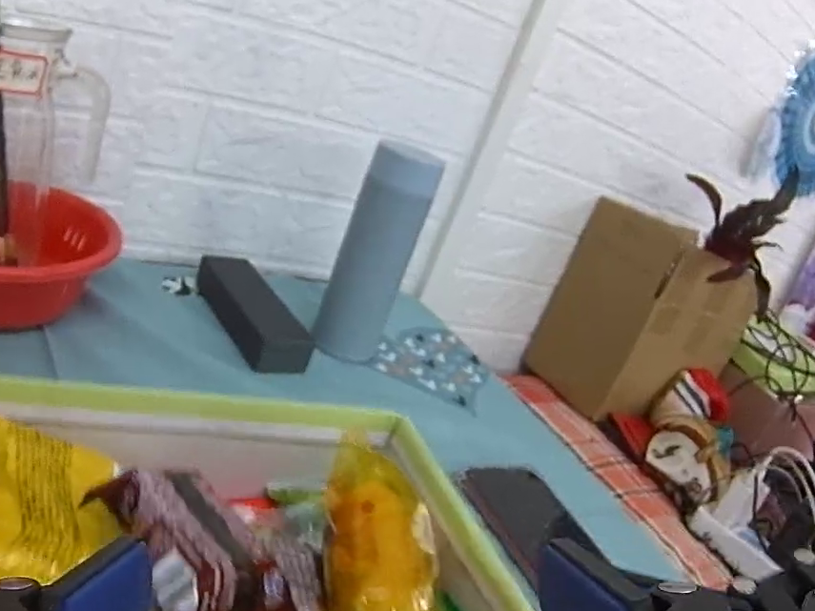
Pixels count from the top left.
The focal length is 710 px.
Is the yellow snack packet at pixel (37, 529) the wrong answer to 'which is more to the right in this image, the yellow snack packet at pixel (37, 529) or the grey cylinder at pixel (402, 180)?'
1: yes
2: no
1
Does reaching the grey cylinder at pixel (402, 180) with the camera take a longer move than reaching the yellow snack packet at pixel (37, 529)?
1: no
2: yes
2
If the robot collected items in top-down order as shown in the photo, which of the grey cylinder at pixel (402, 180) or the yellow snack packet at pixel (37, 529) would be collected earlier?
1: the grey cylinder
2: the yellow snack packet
1
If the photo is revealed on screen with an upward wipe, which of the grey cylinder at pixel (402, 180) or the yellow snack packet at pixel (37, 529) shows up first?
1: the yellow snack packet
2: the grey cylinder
1
